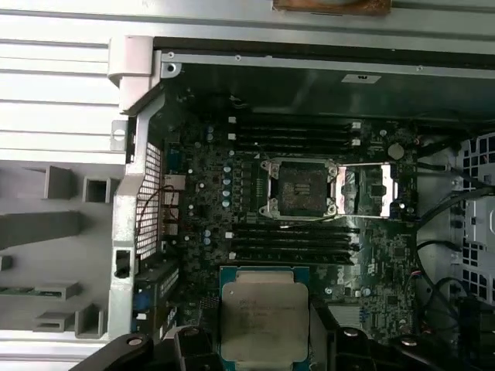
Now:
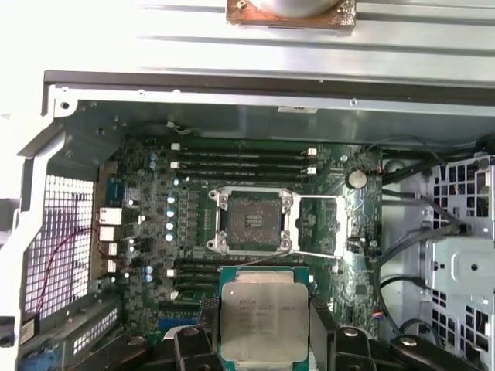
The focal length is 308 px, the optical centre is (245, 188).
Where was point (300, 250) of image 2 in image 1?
[346, 214]
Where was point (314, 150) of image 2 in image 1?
[358, 124]
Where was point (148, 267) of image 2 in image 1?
[207, 231]
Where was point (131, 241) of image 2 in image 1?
[191, 207]
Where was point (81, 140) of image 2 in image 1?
[168, 104]
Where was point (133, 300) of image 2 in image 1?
[191, 262]
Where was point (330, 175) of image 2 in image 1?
[370, 147]
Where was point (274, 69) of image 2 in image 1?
hidden
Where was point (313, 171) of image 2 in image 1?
[358, 143]
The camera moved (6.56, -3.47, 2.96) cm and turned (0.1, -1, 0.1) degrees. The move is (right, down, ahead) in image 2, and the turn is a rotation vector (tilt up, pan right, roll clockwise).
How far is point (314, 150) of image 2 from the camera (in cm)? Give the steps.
Match in image 1: (358, 124)
Lens distortion: small
Corrected for the turn = (358, 124) rotated by (-0.1, 1, -0.1) degrees = (364, 124)
Shift in x = 364 - 314 = 50 px
Pixels from centre = 364 - 245 = 119 px
Depth = (focal length · move right - pixels from centre · move ahead) / shift = (308 · 6.56 - 119 · 2.96) / 50 = (2020.48 - 352.24) / 50 = 1668.24 / 50 = 33.4 cm
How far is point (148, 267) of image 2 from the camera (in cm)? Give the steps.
Match in image 1: (207, 231)
Lens distortion: small
Corrected for the turn = (207, 231) rotated by (-0.1, 1, -0.1) degrees = (213, 232)
Shift in x = 213 - 148 = 65 px
Pixels from centre = 213 - 245 = -32 px
Depth = (focal length · move right - pixels from centre · move ahead) / shift = (308 · 6.56 - (-32) · 2.96) / 65 = (2020.48 - (-94.72)) / 65 = 2115.2 / 65 = 32.5 cm
